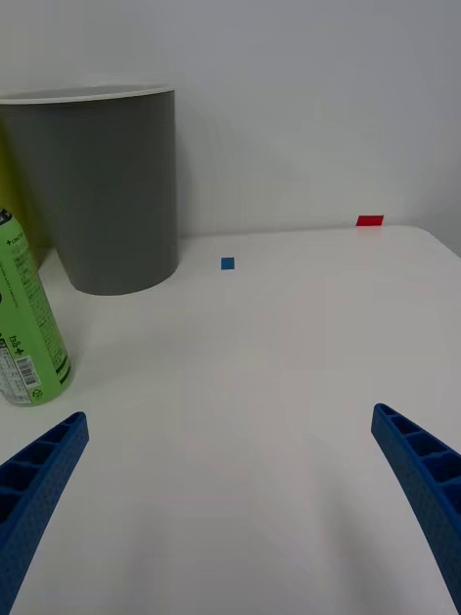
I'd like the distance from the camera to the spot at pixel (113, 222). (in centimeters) Somewhere near 44.1 centimeters.
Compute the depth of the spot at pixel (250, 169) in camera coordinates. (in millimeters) I'd estimate 600 millimeters.
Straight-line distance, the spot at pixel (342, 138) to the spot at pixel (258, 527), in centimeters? Just about 54.2 centimeters.
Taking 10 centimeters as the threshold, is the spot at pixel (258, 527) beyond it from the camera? yep
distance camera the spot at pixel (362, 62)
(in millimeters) About 527 millimeters.
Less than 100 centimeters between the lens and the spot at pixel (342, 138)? yep
